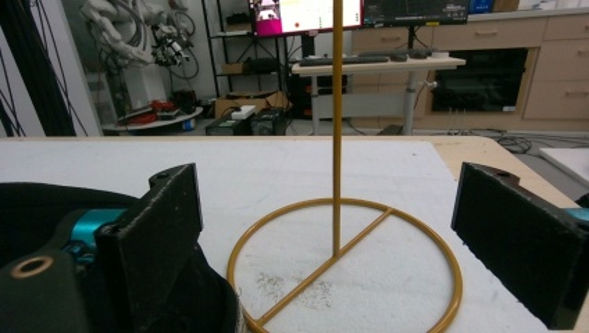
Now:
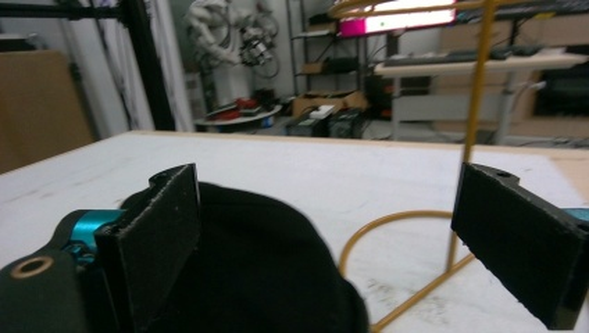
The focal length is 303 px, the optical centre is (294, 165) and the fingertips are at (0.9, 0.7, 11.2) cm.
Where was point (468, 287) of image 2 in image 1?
[352, 268]
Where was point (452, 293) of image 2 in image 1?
[337, 276]
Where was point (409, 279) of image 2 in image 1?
[298, 268]
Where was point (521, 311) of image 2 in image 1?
[396, 283]
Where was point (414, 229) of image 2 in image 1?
[309, 218]
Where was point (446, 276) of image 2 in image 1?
[334, 260]
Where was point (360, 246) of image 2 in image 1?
[254, 240]
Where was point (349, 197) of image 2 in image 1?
[249, 192]
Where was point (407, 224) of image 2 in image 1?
[303, 213]
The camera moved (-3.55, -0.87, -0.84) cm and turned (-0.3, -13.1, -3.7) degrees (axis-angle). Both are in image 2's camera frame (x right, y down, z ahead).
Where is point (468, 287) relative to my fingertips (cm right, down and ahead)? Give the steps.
Same point in image 1: (352, 268)
Lens distortion: small
With the camera's turn undone = (352, 268) rotated by (0.3, 13.1, 3.7) degrees = (421, 280)
Disparity in x = 421 − 468 = -47 px
Pixels from centre = 421 − 294 = 127 px
Depth = (focal length × move right − pixels from centre × move ahead) ÷ disparity = (303 × (-3.55) − 127 × (-0.84)) ÷ (-47) = (-1075.65 − (-106.68)) ÷ (-47) = -968.97 ÷ (-47) = 20.6 cm
Right of the camera = (x − centre x) × depth ÷ focal length = (468 − 294) × 20.6 ÷ 303 = 11.8 cm
Down from the camera = (y − centre y) × depth ÷ focal length = (287 − 165) × 20.6 ÷ 303 = 8.3 cm
Offset = (right, down, depth) − fingertips = (11.8, 8.3, 20.6) − (0.9, 0.7, 11.2) = (10.9, 7.6, 9.4) cm
Would the fingertips close on that exact spot? no
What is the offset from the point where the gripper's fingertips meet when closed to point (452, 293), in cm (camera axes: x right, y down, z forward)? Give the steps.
Same point in image 1: (337, 276)
Lens distortion: small
With the camera's turn undone = (337, 276) rotated by (0.3, 13.1, 3.7) degrees = (403, 286)
Disparity in x = 403 − 452 = -49 px
Pixels from centre = 403 − 294 = 109 px
Depth = (focal length × move right − pixels from centre × move ahead) ÷ disparity = (303 × (-3.55) − 109 × (-0.84)) ÷ (-49) = (-1075.65 − (-91.56)) ÷ (-49) = -984.09 ÷ (-49) = 20.1 cm
Right of the camera = (x − centre x) × depth ÷ focal length = (452 − 294) × 20.1 ÷ 303 = 10.5 cm
Down from the camera = (y − centre y) × depth ÷ focal length = (293 − 165) × 20.1 ÷ 303 = 8.5 cm
Offset = (right, down, depth) − fingertips = (10.5, 8.5, 20.1) − (0.9, 0.7, 11.2) = (9.6, 7.8, 8.9) cm
Would the fingertips close on that exact spot? no
